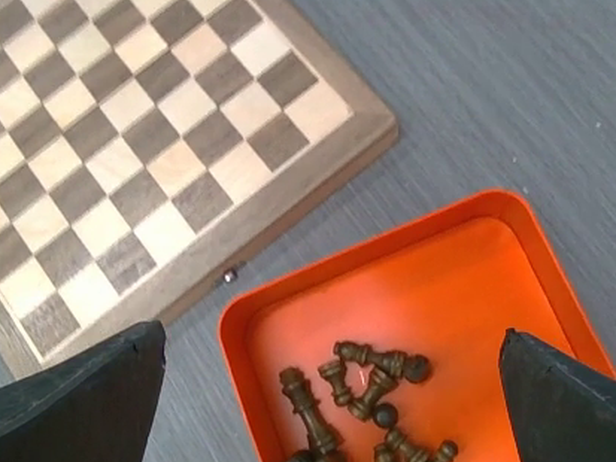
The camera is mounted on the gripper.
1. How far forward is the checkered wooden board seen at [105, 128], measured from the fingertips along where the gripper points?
23.5 centimetres
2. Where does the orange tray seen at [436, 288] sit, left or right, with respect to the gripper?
right
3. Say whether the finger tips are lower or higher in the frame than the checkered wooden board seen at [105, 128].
lower
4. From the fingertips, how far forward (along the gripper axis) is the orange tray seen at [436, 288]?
14.1 centimetres
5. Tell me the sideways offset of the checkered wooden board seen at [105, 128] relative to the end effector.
15.4 centimetres left
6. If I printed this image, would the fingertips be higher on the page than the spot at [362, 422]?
yes
